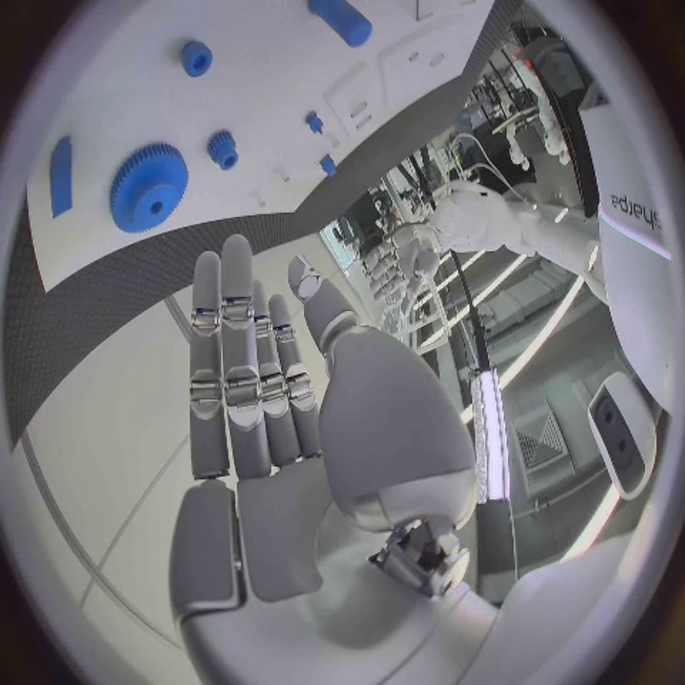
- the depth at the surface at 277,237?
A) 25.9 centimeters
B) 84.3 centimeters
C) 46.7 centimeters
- C) 46.7 centimeters
